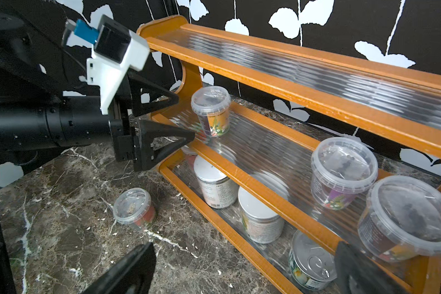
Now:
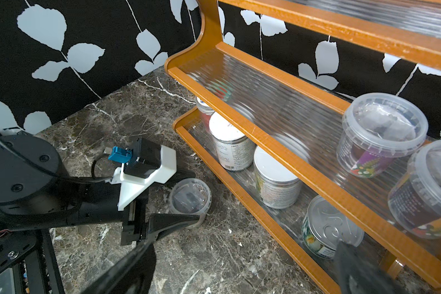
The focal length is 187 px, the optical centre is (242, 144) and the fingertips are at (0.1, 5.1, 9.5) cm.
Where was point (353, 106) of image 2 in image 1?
[318, 149]
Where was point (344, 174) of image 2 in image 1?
[319, 208]
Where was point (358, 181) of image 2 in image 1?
[333, 212]
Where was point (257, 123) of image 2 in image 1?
[238, 164]
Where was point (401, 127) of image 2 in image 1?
[358, 166]
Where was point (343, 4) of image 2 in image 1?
[299, 72]
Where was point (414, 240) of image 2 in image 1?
[382, 265]
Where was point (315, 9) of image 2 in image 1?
[277, 79]
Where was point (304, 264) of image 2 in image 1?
out of view
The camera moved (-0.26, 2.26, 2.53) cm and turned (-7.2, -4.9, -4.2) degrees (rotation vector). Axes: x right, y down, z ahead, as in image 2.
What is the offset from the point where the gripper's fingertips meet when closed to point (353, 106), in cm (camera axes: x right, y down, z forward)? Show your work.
In image 1: (318, 149)
Lens distortion: small, but non-square pixels can throw off triangulation
Depth: about 19.1 cm
Right of the camera: about 11.4 cm
Down from the camera: about -3.6 cm
From the fingertips = (right, down, depth) - fingertips = (11.4, -3.6, 19.1) - (0.1, 5.1, 9.5) = (11.3, -8.7, 9.6) cm
If I closed now, would that point be between the fingertips? no
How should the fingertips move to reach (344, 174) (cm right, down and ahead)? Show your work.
In image 1: (319, 208)
Lens distortion: small, but non-square pixels can throw off triangulation
Depth: about 22.1 cm
Right of the camera: about 12.1 cm
Down from the camera: about 3.4 cm
From the fingertips = (right, down, depth) - fingertips = (12.1, 3.4, 22.1) - (0.1, 5.1, 9.5) = (12.0, -1.7, 12.6) cm
If I closed now, would that point be between the fingertips? no
